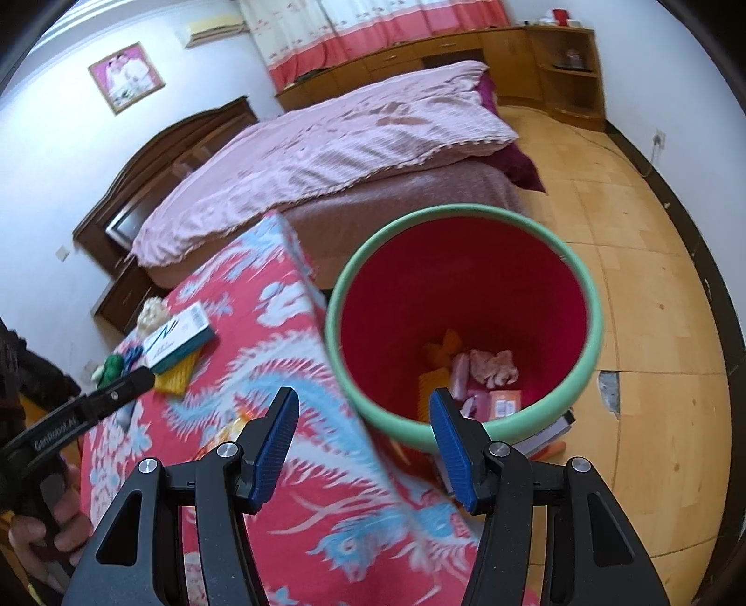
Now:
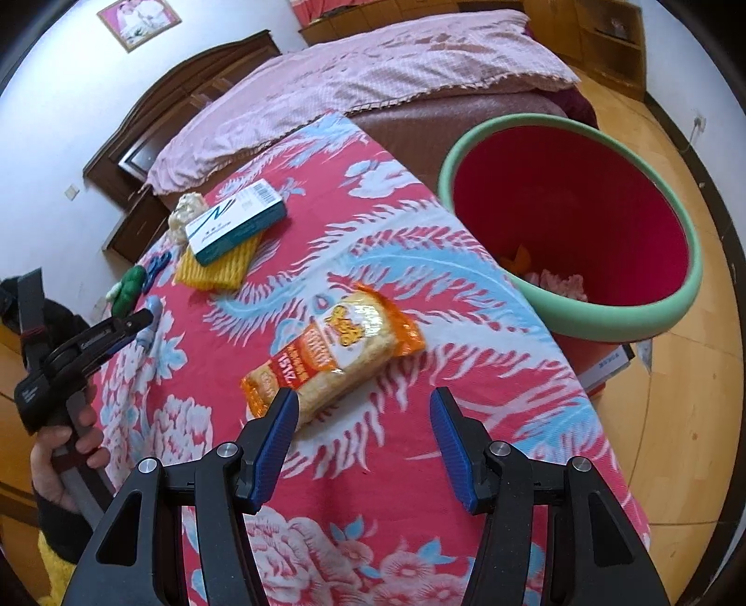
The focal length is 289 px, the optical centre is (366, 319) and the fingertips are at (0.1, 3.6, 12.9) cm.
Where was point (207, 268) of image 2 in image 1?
[161, 376]
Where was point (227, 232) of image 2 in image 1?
[172, 351]
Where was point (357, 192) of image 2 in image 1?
[263, 318]
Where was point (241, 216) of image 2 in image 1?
[181, 338]
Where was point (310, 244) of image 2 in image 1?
[227, 366]
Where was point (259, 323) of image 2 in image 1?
[194, 426]
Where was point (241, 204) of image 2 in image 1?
[181, 326]
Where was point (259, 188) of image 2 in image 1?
[195, 310]
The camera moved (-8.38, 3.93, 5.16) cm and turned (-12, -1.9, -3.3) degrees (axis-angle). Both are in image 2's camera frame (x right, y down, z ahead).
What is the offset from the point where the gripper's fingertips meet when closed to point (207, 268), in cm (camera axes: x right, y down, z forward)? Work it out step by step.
In image 1: (161, 376)
Lens distortion: too large to triangulate
Depth ≈ 21.8 cm
Right of the camera ≈ -13.6 cm
Down from the camera ≈ -4.4 cm
From the fingertips = (right, down, depth) − fingertips = (-13.6, -4.4, 21.8) − (0.1, 3.6, 12.9) = (-13.7, -8.0, 8.9) cm
Would closing now pinch that exact spot? no
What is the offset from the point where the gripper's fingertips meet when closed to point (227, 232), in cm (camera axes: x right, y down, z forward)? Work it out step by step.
In image 1: (172, 351)
Lens distortion: too large to triangulate
Depth ≈ 20.7 cm
Right of the camera ≈ -11.3 cm
Down from the camera ≈ -7.0 cm
From the fingertips = (right, down, depth) − fingertips = (-11.3, -7.0, 20.7) − (0.1, 3.6, 12.9) = (-11.4, -10.6, 7.8) cm
Would closing now pinch that exact spot? no
